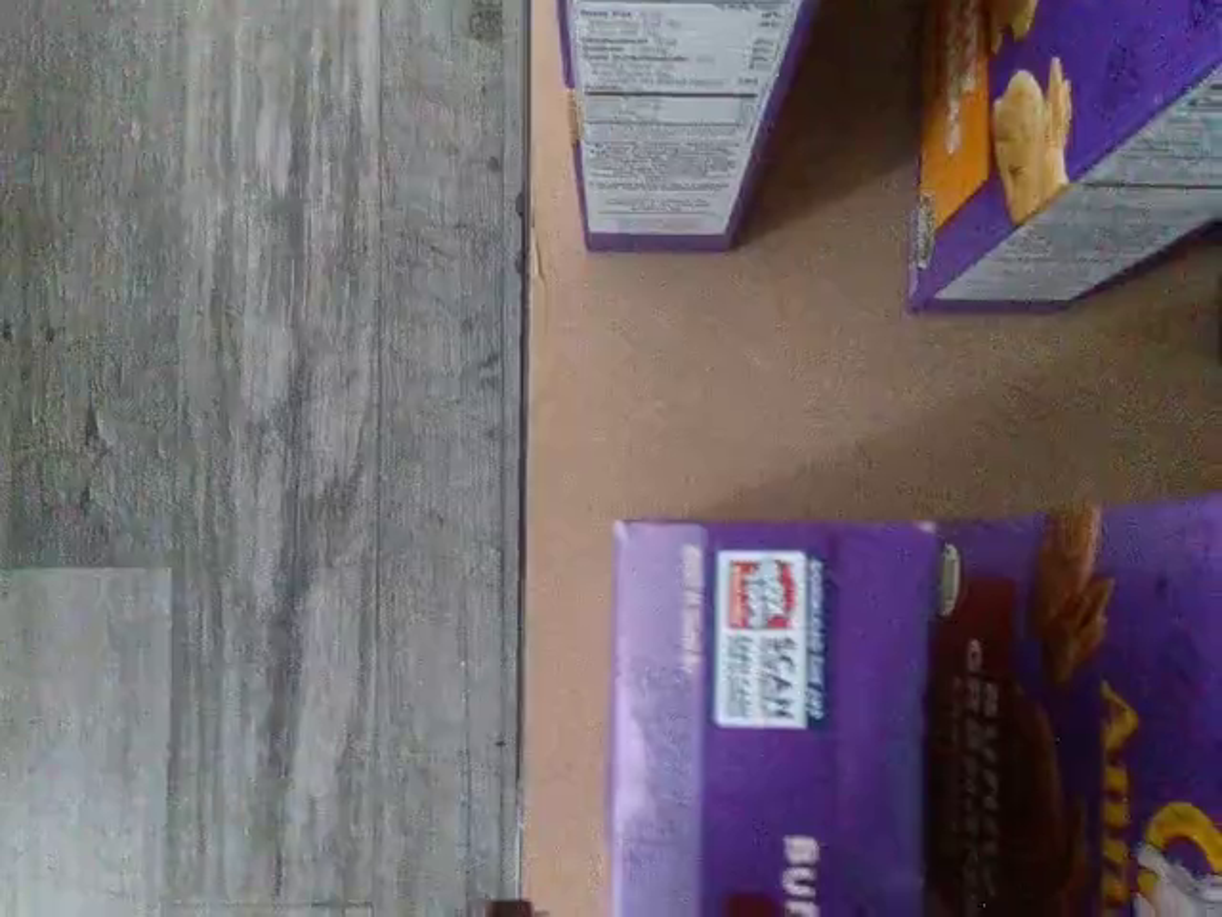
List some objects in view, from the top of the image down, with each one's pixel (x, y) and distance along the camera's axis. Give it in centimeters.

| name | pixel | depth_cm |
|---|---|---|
| purple cracker box | [674, 104] | 25.0 |
| purple cracker box | [1066, 144] | 24.0 |
| purple cracker box | [1020, 717] | 27.0 |

